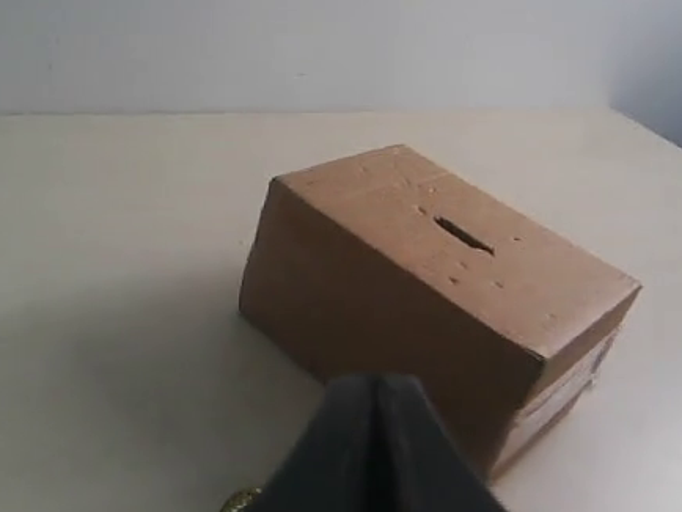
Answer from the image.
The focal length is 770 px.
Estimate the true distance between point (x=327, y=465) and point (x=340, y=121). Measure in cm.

75.9

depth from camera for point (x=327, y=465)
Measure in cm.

8.9

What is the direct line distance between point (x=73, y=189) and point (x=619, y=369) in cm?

43.1

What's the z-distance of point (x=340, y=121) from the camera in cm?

82.9

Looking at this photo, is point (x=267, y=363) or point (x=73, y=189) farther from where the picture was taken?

point (x=73, y=189)

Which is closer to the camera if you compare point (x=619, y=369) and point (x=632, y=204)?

point (x=619, y=369)

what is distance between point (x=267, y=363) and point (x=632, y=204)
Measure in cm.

50.8

